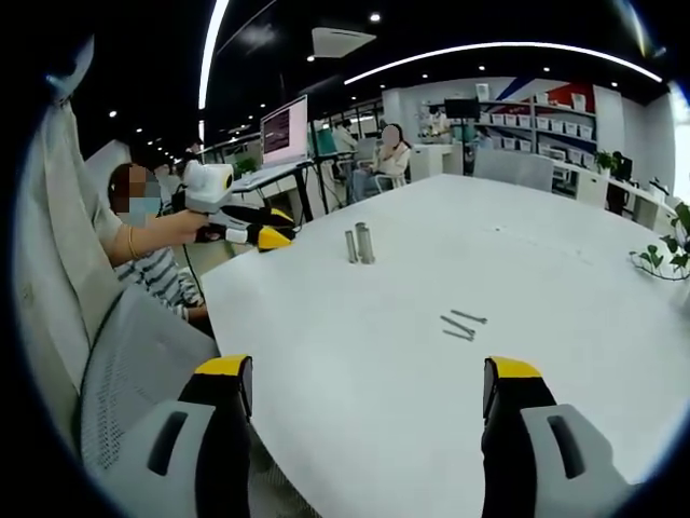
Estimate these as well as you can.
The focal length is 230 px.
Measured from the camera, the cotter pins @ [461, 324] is 26.5 centimeters away.
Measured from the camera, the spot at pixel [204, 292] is 42.5 centimeters away.
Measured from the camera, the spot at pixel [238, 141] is 442.8 centimeters away.
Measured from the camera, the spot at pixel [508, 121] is 346.1 centimeters away.
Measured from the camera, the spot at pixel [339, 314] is 32.0 centimeters away.
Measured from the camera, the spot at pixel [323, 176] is 220.7 centimeters away.
